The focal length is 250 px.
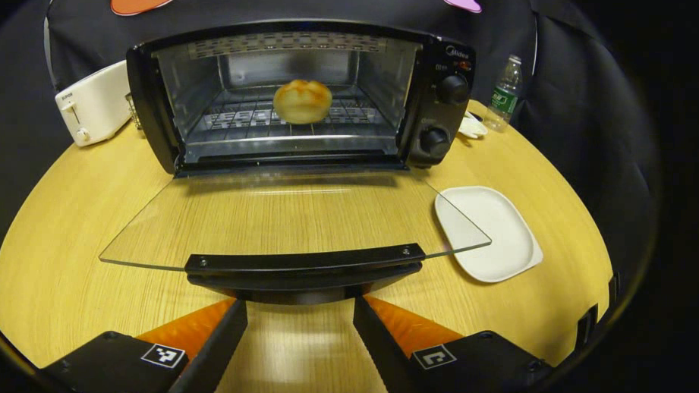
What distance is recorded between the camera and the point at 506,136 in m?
0.445

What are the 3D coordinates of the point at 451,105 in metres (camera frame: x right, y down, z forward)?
(0.107, -0.102, 0.215)

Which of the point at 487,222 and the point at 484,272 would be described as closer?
the point at 484,272

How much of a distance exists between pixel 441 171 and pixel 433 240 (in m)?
0.124

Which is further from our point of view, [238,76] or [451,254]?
[238,76]

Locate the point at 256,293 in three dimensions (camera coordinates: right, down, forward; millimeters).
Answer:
(-47, 59, 111)

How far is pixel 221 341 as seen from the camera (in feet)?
0.278

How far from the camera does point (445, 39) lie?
165 millimetres

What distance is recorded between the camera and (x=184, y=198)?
22.2 cm

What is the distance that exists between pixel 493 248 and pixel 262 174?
0.273m

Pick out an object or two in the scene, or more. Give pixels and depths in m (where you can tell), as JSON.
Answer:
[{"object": "white plate", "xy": [489, 227], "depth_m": 0.244}, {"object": "round golden bun", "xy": [301, 100], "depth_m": 0.241}, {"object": "black electric oven", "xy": [440, 107], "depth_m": 0.218}, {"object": "white toaster", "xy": [95, 111]}, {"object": "water bottle", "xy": [505, 93]}]

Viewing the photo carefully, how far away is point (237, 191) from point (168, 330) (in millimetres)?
188

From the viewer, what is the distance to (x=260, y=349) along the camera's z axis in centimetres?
13.4

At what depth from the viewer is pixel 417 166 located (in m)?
0.304

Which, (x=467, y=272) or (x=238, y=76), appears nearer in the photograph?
(x=467, y=272)

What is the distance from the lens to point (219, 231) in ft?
0.661

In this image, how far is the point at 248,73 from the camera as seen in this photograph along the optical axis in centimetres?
34.1

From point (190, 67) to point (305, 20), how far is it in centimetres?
16.9
